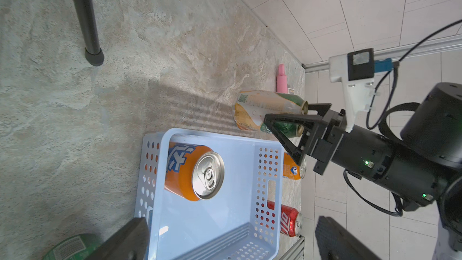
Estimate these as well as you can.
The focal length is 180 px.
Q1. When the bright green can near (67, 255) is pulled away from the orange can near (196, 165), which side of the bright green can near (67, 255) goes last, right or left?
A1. Right.

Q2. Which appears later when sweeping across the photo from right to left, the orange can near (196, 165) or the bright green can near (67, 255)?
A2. The bright green can.

